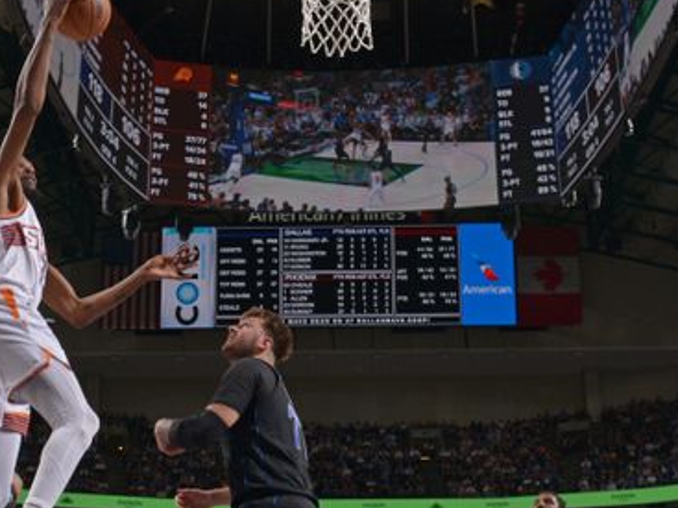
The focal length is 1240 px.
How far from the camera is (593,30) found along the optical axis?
23172 mm

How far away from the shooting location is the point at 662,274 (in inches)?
1642

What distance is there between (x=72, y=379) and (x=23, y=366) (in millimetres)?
245

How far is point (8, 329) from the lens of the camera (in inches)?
207

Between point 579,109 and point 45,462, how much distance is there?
62.8 ft

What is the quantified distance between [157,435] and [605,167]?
28507 mm

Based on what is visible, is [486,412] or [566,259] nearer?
[566,259]

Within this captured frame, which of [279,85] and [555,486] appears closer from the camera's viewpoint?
[279,85]

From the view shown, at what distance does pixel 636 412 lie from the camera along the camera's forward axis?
41.4 metres

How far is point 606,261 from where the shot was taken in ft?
138

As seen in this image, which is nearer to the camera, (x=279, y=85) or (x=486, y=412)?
(x=279, y=85)

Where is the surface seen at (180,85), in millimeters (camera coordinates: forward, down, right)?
(24945, -3360, -3188)

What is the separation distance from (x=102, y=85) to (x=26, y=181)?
16854 millimetres

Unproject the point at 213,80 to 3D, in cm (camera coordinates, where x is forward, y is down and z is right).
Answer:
(2537, -352, -256)

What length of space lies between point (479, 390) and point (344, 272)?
652 inches

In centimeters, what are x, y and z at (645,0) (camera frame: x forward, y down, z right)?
(2032, -392, 475)

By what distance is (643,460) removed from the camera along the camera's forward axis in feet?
127

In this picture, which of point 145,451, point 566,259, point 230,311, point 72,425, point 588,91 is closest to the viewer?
point 72,425

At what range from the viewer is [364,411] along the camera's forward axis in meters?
42.5

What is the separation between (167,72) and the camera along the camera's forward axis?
2489cm

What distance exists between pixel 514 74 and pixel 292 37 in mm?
7753

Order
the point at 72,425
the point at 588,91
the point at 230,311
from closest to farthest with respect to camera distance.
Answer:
the point at 72,425
the point at 588,91
the point at 230,311

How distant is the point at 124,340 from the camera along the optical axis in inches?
1587
